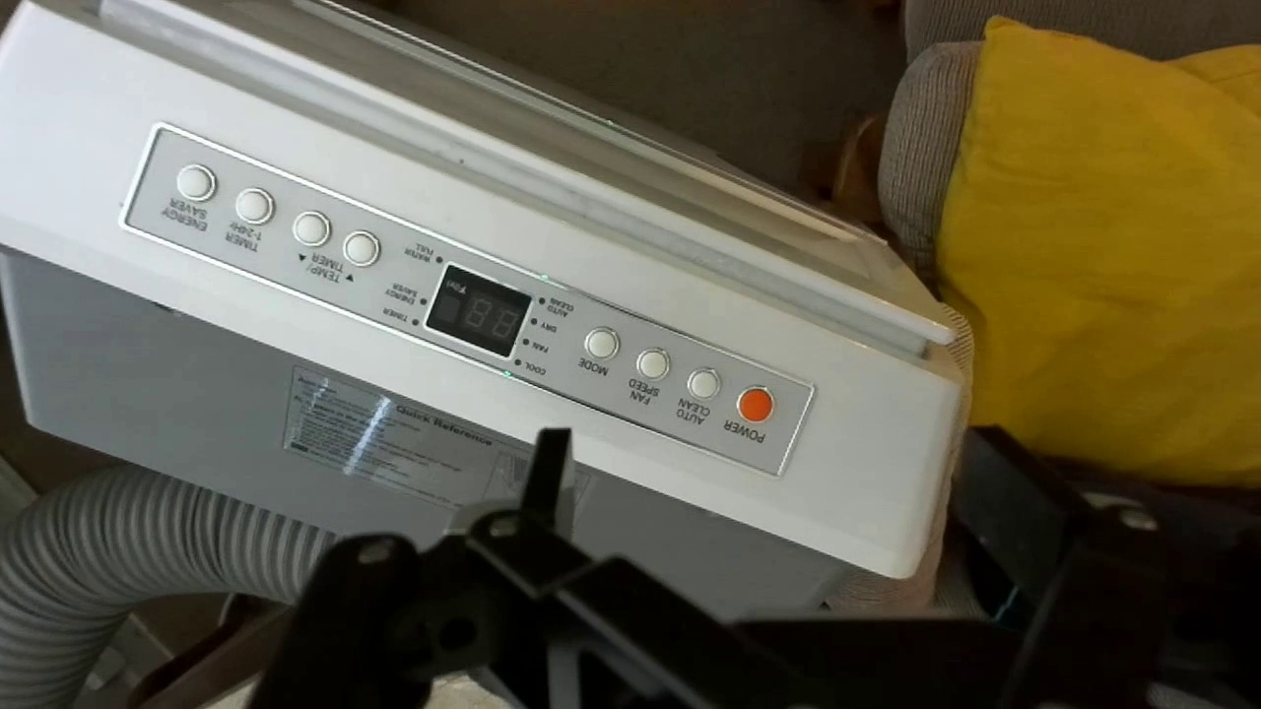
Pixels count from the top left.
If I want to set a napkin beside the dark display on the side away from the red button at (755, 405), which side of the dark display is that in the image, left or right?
Left.
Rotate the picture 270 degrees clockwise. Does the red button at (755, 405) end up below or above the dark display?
Above.
